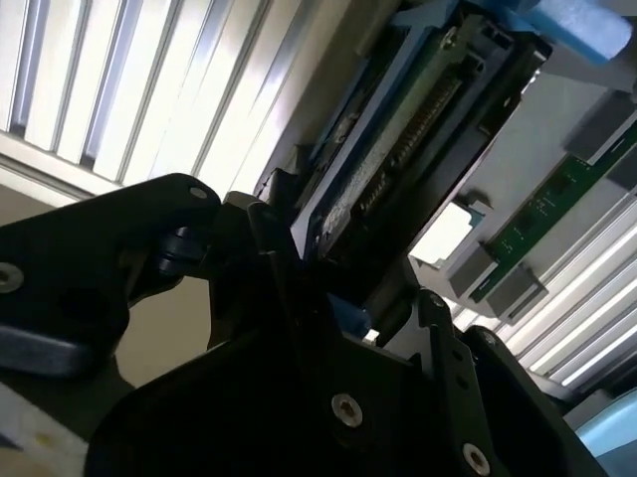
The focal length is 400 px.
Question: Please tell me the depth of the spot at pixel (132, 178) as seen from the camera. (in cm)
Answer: 24.9cm

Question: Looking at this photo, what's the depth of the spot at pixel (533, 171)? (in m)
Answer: 0.234m

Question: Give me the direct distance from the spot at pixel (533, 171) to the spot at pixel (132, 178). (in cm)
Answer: 24.7cm

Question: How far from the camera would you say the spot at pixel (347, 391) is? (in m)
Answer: 0.070m

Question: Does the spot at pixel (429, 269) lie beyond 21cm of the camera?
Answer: yep

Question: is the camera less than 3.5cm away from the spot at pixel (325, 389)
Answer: nope

